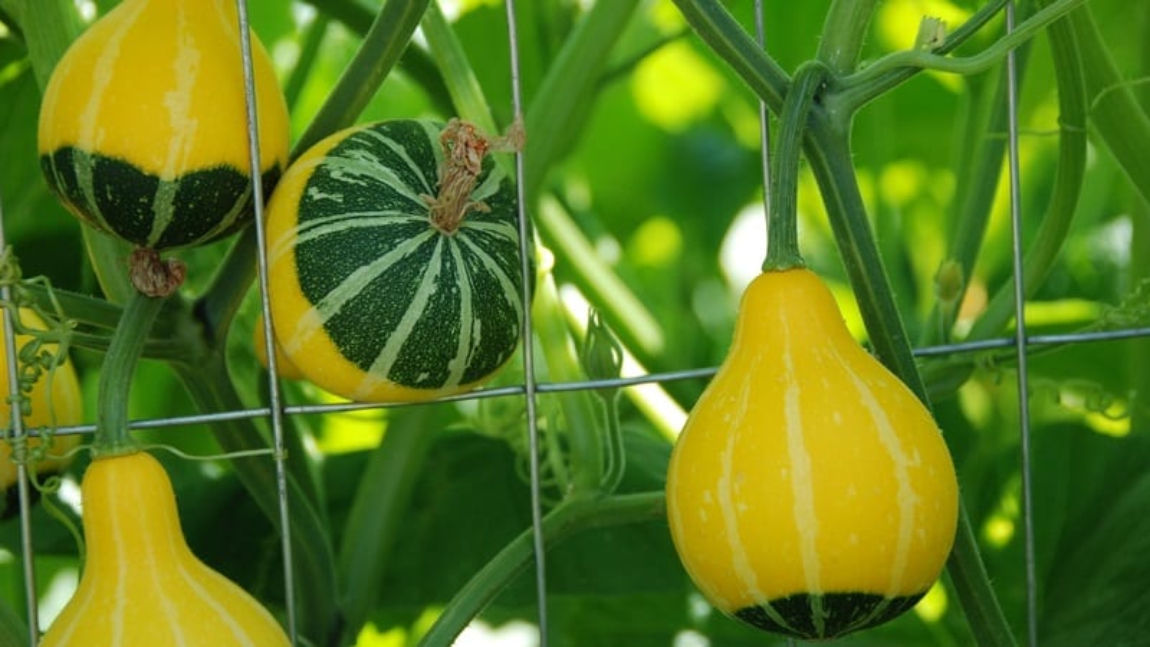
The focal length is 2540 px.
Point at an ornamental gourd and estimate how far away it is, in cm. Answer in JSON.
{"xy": [397, 260], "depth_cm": 58.8}
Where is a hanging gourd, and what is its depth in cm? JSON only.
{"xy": [810, 460], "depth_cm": 53.3}
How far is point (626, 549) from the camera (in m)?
0.832
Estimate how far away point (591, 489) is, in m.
0.668
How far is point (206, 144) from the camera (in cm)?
57.5
